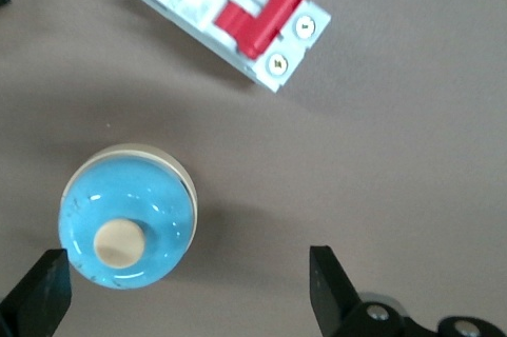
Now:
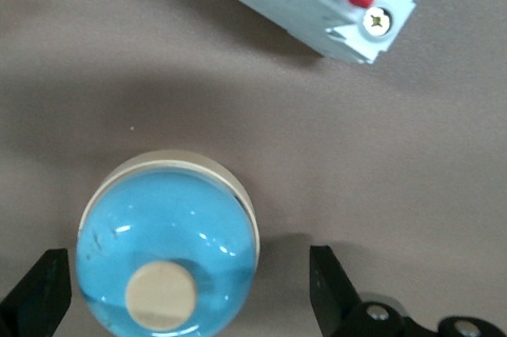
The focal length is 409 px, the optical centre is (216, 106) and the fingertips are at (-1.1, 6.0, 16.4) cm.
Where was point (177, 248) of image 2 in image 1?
[134, 212]
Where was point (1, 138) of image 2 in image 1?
[9, 128]
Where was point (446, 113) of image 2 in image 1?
[344, 130]
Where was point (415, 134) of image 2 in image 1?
[321, 144]
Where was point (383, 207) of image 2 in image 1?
[296, 197]
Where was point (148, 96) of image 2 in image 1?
[122, 102]
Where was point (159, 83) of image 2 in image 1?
[131, 93]
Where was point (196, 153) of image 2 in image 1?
[155, 147]
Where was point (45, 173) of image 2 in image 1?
[40, 155]
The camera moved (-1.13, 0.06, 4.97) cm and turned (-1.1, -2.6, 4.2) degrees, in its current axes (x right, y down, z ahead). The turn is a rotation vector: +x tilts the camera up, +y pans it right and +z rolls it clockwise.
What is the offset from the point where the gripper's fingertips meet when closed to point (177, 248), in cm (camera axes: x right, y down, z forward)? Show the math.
Same point in image 1: (134, 212)
Lens distortion: small
Without the rotation = (134, 212) rotated by (1.1, 2.6, -4.2) degrees = (161, 208)
Disparity in y = 208 - 248 = -40 px
Pixels from centre = 208 - 106 = 102 px
Depth = (focal length × move down - pixels from centre × move ahead) / disparity = (409 × 0.06 - 102 × 4.97) / (-40) = (24.54 - 506.94) / (-40) = -482.4 / (-40) = 12.1 cm
Right of the camera = (x - centre x) × depth / focal length = (177 - 216) × 12.1 / 409 = -1.2 cm
Down from the camera = (y - centre y) × depth / focal length = (248 - 106) × 12.1 / 409 = 4.2 cm
Offset = (right, down, depth) - fingertips = (-1.2, 4.2, 12.1) - (-1.1, 6.0, 16.4) = (-0.1, -1.8, -4.3) cm
Between the fingers? no
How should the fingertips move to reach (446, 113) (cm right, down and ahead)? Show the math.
Same point in image 1: (344, 130)
Lens distortion: small
Without the rotation = (344, 130) rotated by (1.1, 2.6, -4.2) degrees = (366, 112)
Disparity in x = 366 - 446 = -80 px
Pixels from centre = 366 - 216 = 150 px
Depth = (focal length × move right - pixels from centre × move ahead) / disparity = (409 × (-1.13) - 150 × 4.97) / (-80) = (-462.17 - 745.5) / (-80) = -1207.67 / (-80) = 15.1 cm
Right of the camera = (x - centre x) × depth / focal length = (446 - 216) × 15.1 / 409 = 8.5 cm
Down from the camera = (y - centre y) × depth / focal length = (113 - 106) × 15.1 / 409 = 0.3 cm
Offset = (right, down, depth) - fingertips = (8.5, 0.3, 15.1) - (-1.1, 6.0, 16.4) = (9.6, -5.7, -1.3) cm
Between the fingers? no
